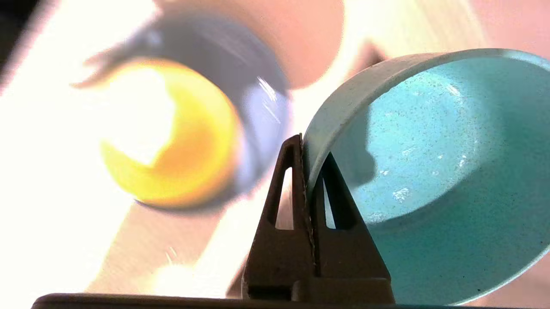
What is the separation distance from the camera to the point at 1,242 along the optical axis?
0.229 meters

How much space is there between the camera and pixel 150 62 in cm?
23.9

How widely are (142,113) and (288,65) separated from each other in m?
0.153

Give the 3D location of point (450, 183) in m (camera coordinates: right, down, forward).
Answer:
(0.100, 0.015, 0.159)

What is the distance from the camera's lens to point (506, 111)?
128mm

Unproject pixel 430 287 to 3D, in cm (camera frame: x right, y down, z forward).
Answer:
(7.7, 6.5, 13.9)

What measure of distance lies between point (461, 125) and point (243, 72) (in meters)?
0.198

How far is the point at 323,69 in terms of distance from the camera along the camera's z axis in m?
0.321

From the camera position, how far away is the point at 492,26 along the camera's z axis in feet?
1.269

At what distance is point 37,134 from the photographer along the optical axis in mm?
220

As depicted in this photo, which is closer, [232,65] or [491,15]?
[232,65]

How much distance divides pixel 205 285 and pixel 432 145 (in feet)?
0.952

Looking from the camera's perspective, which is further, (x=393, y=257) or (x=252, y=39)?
(x=252, y=39)

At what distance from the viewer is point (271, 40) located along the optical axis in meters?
0.283

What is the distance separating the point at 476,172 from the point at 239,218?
9.36 inches

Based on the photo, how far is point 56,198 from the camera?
23.8 cm

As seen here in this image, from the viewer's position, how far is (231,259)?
1.097 ft

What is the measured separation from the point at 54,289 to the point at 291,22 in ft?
1.133

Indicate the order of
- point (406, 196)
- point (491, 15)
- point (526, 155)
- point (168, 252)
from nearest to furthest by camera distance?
point (526, 155) < point (406, 196) < point (168, 252) < point (491, 15)

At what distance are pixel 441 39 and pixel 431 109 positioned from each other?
1.106ft

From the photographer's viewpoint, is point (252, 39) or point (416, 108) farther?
point (252, 39)

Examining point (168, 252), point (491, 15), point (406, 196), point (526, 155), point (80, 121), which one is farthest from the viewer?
point (491, 15)

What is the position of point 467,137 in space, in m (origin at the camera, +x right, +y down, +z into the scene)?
(0.102, -0.011, 0.147)
